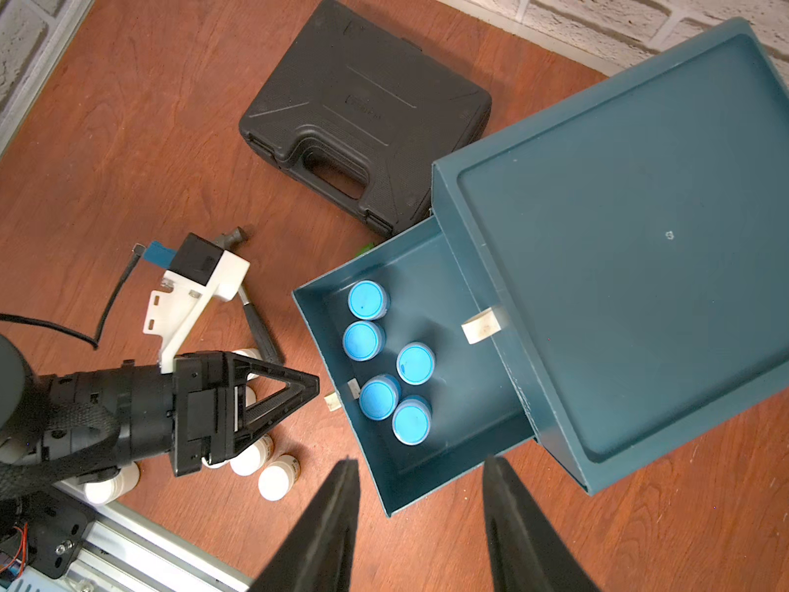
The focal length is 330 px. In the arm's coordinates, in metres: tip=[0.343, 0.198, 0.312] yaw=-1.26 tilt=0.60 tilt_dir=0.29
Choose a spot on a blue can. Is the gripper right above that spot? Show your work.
Blue can: at (412, 414)
Spot straight below the gripper: (425, 382)
Error right in the picture: about -0.011 m
Error up in the picture: about -0.023 m
Picture right, in the arm's axes = (cos(yaw), sin(yaw)) = (cos(-1.26), sin(-1.26)) = (0.306, -0.952)
Picture up, in the arm's axes = (-sin(yaw), cos(yaw)) = (0.952, 0.306)
Move = error right * picture right + error up * picture up = -0.011 * (0.306, -0.952) + (-0.023) * (0.952, 0.306) = (-0.025, 0.003) m
Target = tip + move = (0.343, 0.198) + (-0.025, 0.003) = (0.318, 0.201) m
Distance to move = sqrt((-0.025)^2 + 0.003^2) = 0.025 m
Lined up (within 0.02 m)? 0.025 >= 0.02, so no
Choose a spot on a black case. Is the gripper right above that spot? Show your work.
Black case: at (359, 103)
Spot straight below the gripper: (425, 382)
Error right in the picture: about -0.074 m
Error up in the picture: about 0.274 m
Picture right, in the arm's axes = (cos(yaw), sin(yaw)) = (cos(-1.26), sin(-1.26)) = (0.306, -0.952)
Picture up, in the arm's axes = (-sin(yaw), cos(yaw)) = (0.952, 0.306)
Move = error right * picture right + error up * picture up = -0.074 * (0.306, -0.952) + 0.274 * (0.952, 0.306) = (0.238, 0.154) m
Target = tip + move = (0.343, 0.198) + (0.238, 0.154) = (0.581, 0.352) m
Distance to move = sqrt(0.238^2 + 0.154^2) = 0.283 m
Lined up (within 0.02 m)? 0.283 >= 0.02, so no
